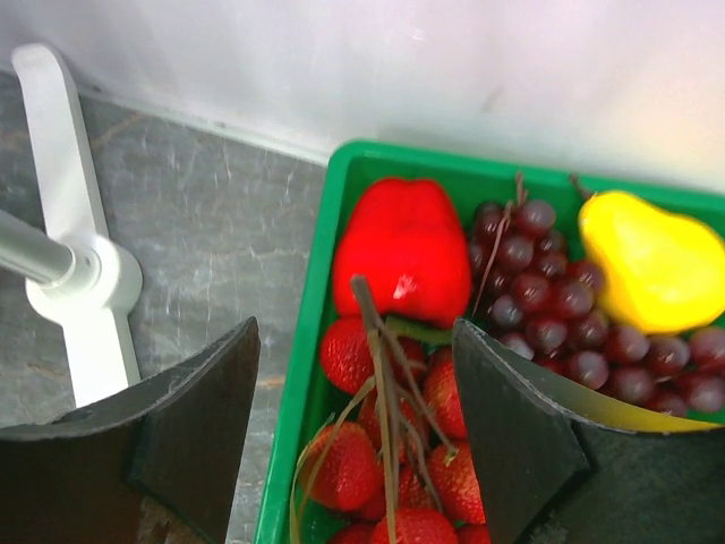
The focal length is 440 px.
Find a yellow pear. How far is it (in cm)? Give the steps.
Location: (651, 266)
Edge pixels: (651, 203), (651, 333)
Size in the image = 333 - 203 = 130 px
Physical size ~ 7.3 cm
Depth = focal length * physical size / size in the image = 440 * 7.3 / 130 = 24.7 cm
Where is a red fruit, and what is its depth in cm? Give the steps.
Location: (402, 255)
Edge pixels: (340, 242), (468, 257)
Size in the image = sqrt((468 - 340)**2 + (257 - 242)**2) = 129 px
Physical size ~ 6.8 cm
Depth = focal length * physical size / size in the image = 440 * 6.8 / 129 = 23.2 cm
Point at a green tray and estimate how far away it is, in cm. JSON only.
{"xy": [304, 363], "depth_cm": 21.3}
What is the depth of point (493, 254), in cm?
24.4
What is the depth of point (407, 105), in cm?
26.7
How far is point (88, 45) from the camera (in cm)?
30.6
